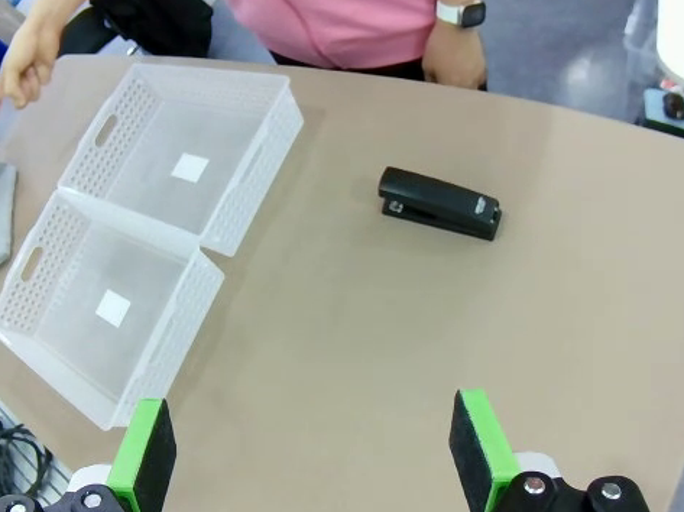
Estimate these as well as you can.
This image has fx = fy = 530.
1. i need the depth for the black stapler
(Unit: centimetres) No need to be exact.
47
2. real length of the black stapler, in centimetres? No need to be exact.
12
